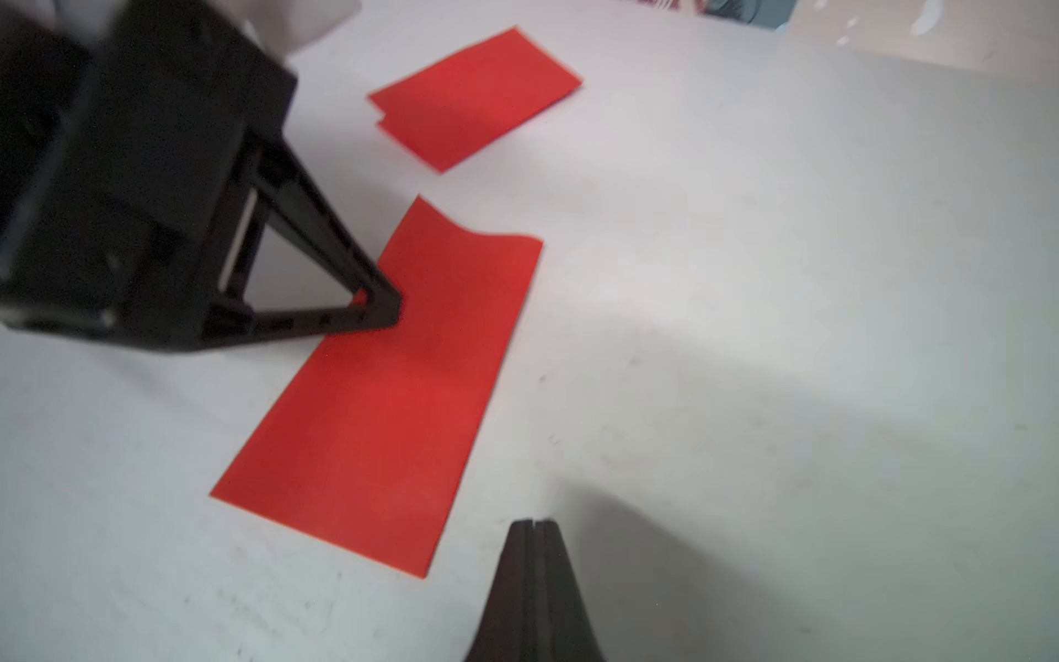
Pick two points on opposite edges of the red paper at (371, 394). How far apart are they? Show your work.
Physical size ~ 15.3 cm
Edge pixels: (317, 536), (440, 214)
Size in pixels = sqrt((440 - 317)**2 + (536 - 214)**2) = 345 px
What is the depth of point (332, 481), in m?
0.14
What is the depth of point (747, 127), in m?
0.27
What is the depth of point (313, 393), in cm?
15.3
